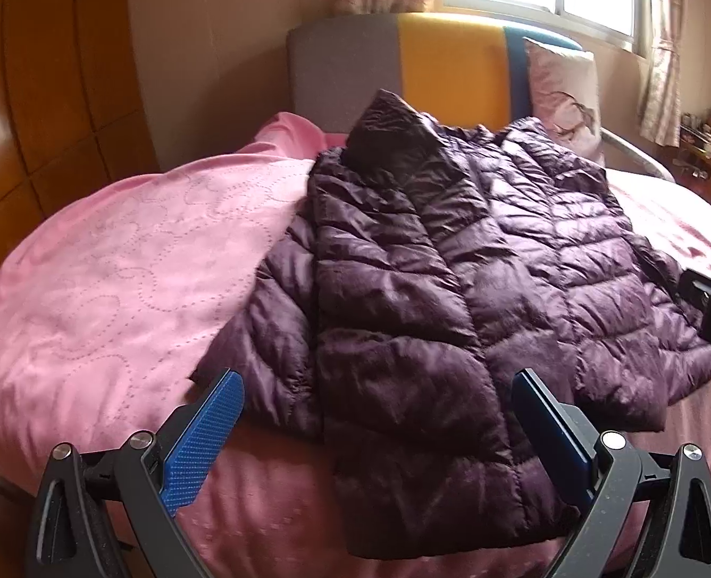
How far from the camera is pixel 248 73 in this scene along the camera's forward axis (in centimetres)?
112.6

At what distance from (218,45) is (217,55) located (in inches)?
1.79

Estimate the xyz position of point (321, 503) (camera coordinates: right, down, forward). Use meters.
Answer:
(-0.020, 0.112, 0.147)

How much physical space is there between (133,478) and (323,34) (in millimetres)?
1231

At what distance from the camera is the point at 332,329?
20.3 cm

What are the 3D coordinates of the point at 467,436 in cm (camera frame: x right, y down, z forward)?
(4.7, 6.4, 12.7)

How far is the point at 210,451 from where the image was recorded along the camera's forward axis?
0.086 m

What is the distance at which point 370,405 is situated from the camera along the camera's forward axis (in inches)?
6.08

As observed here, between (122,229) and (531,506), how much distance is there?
0.589 metres

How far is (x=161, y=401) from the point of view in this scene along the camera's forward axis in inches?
7.85

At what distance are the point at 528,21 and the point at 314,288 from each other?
5.180 feet

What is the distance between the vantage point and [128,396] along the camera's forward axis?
0.202 metres

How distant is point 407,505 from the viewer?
4.71 inches

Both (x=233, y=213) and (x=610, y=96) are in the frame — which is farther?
(x=610, y=96)

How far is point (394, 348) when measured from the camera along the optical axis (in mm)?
168

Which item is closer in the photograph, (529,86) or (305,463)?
(305,463)

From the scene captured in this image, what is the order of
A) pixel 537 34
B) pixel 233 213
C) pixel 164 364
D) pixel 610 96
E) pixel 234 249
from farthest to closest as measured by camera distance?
pixel 610 96 > pixel 537 34 > pixel 233 213 > pixel 234 249 > pixel 164 364

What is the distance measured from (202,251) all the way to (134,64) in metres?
1.460

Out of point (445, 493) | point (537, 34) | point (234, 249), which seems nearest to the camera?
point (445, 493)

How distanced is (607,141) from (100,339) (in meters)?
1.457

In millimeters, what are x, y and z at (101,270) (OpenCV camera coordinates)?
(-347, -22, 351)

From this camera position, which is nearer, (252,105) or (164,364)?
(164,364)

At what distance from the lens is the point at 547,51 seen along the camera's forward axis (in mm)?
755
